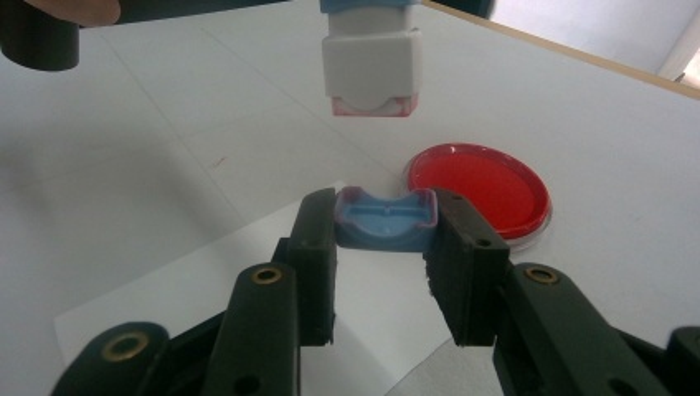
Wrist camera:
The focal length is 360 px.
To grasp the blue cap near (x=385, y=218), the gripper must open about 1.2cm.
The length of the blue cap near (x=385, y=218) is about 2.4cm.
